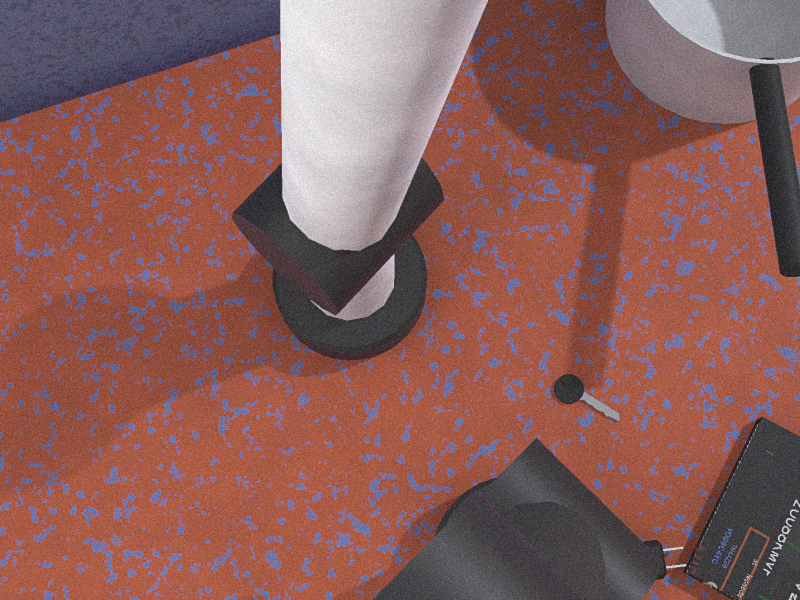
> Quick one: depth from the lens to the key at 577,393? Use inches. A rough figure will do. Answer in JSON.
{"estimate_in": 33}
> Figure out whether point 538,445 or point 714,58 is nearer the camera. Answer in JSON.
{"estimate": "point 538,445"}
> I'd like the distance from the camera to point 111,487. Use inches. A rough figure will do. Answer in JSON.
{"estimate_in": 33}
